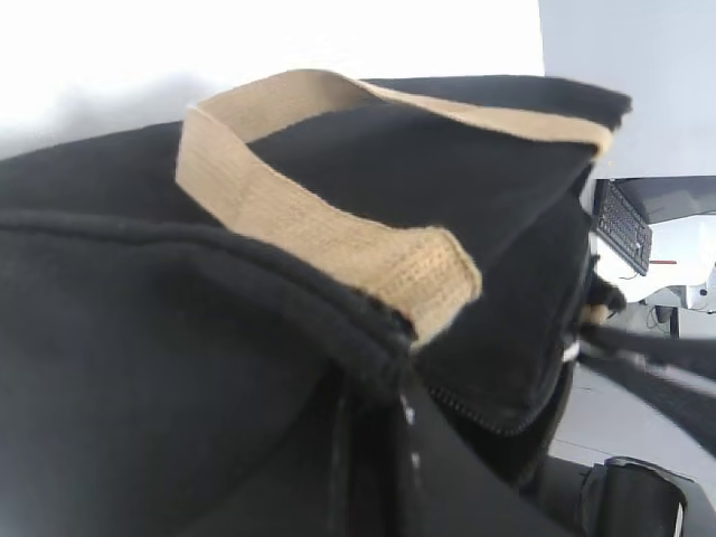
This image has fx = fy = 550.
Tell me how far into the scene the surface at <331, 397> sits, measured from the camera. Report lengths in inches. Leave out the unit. 3.5
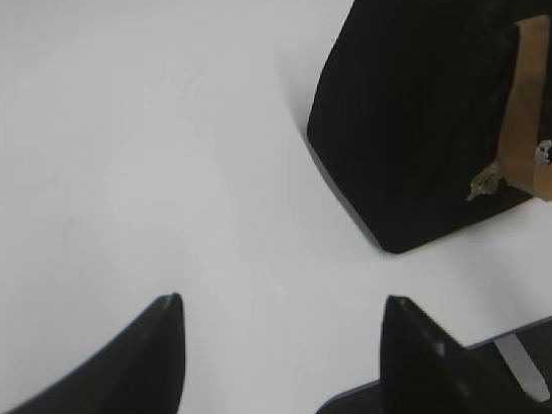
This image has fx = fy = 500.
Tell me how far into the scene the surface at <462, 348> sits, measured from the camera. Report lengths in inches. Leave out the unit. 3.7
